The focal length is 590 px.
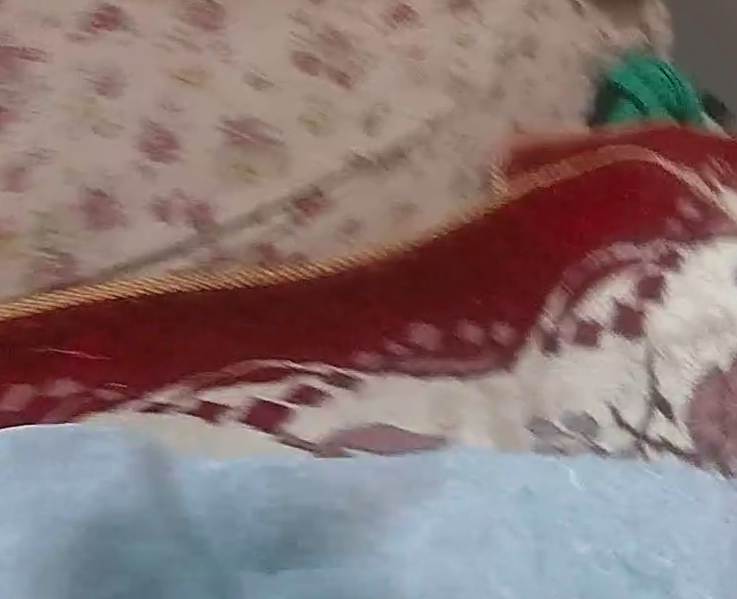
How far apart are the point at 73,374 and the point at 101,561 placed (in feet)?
0.646

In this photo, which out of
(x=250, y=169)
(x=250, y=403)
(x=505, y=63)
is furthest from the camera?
(x=505, y=63)

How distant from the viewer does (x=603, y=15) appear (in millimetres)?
599

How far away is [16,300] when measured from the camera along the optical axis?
33.1 cm

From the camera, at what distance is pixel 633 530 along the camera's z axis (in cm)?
18.4

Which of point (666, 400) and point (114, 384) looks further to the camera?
point (666, 400)

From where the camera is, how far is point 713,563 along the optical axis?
0.553 feet

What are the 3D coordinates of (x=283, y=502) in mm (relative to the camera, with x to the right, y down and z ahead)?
(-28, 67, 187)

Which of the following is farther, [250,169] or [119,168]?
[250,169]

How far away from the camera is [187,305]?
1.248 ft

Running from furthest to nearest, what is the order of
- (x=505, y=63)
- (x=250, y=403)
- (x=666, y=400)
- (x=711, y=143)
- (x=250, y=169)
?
(x=711, y=143)
(x=505, y=63)
(x=250, y=169)
(x=666, y=400)
(x=250, y=403)

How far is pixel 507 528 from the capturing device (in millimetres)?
190

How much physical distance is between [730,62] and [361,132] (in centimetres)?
77.5

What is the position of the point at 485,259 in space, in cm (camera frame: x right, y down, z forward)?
(9.0, -3.3, 45.5)

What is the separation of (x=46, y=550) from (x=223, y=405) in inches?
6.54

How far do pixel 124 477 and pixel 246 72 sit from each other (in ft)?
1.100

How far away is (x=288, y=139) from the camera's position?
42.7 centimetres

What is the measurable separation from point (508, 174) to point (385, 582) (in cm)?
39.7

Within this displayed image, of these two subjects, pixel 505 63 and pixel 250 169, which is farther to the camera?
pixel 505 63

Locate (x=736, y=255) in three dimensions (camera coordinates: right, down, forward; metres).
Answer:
(0.273, -0.049, 0.384)

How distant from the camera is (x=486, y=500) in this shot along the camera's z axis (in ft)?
0.665

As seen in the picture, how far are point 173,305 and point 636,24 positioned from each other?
25.01 inches

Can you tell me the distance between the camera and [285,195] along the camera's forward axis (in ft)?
1.387
